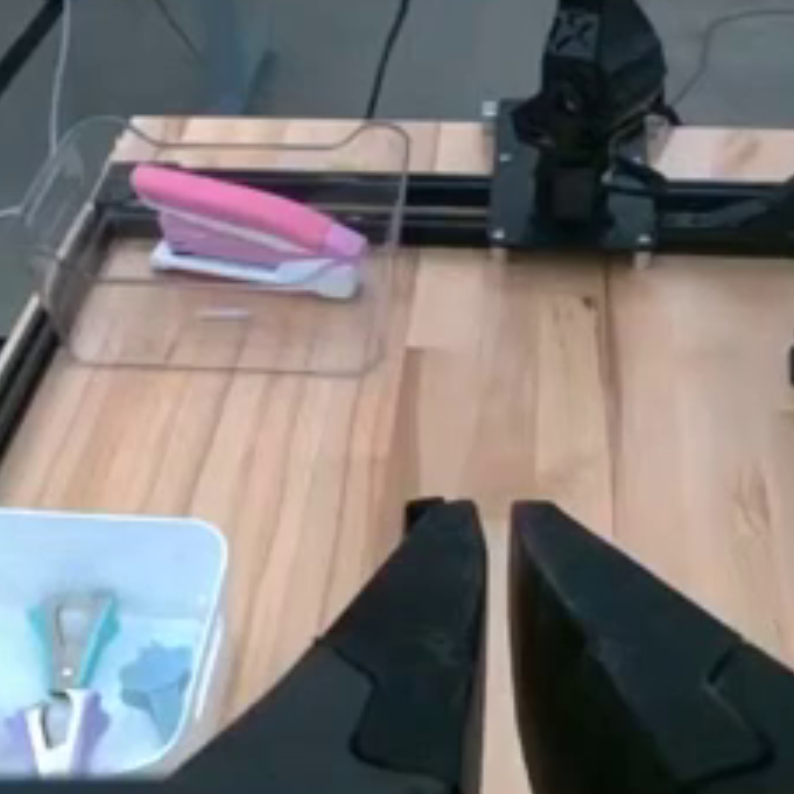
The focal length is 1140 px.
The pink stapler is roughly 69 mm across.
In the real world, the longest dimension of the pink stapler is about 153 mm.
